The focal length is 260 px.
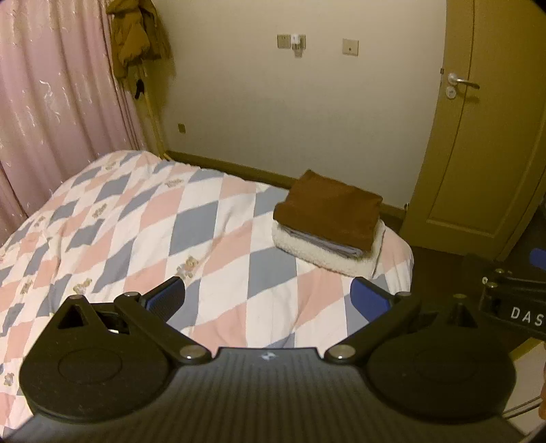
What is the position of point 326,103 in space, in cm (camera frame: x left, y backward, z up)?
(-34.4, -138.1, 68.0)

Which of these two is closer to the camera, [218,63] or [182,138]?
[218,63]

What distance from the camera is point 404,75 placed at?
3.450 ft

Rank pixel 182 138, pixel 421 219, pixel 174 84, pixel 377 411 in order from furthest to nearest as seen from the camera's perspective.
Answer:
pixel 182 138, pixel 174 84, pixel 421 219, pixel 377 411

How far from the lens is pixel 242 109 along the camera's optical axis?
1.671 metres

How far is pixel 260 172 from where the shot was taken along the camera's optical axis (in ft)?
6.444

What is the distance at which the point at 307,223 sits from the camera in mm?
596

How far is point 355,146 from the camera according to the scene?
1.472 m

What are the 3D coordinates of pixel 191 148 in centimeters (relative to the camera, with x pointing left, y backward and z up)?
(69.5, -215.1, 62.3)

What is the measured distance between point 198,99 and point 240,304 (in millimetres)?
1726

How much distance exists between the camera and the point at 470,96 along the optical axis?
75.4 centimetres

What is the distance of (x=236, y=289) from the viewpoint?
57.9cm

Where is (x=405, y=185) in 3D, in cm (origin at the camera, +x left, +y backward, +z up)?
(-88.7, -146.5, 20.6)

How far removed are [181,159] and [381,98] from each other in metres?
1.818

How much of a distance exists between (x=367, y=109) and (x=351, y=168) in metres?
0.423

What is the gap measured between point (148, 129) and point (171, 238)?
1685 millimetres

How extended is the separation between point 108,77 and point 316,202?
177.5cm

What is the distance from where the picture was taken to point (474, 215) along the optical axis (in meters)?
1.089

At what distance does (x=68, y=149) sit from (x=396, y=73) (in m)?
2.107

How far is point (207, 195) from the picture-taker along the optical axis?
0.794 meters

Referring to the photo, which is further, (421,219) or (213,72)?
(213,72)

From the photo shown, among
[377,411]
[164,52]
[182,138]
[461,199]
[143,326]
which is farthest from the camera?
[182,138]

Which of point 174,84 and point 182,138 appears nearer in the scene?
point 174,84
